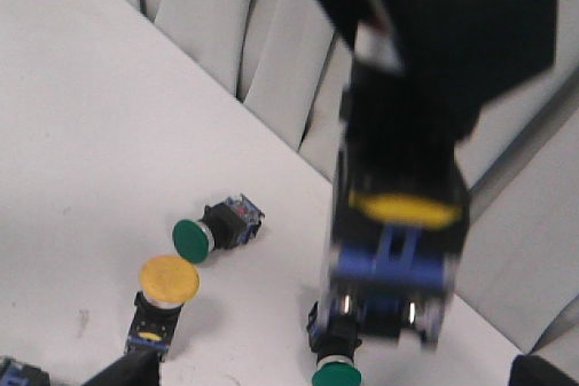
[request] Which of the green button at x=337, y=378 and the yellow button at x=170, y=278 is at the front, depth-wise? Use a full sentence.
[reply] For the green button at x=337, y=378 versus the yellow button at x=170, y=278, closer to the camera is the yellow button.
[request] Width of the yellow button at x=170, y=278 greater than 0.8 in?
[reply] yes
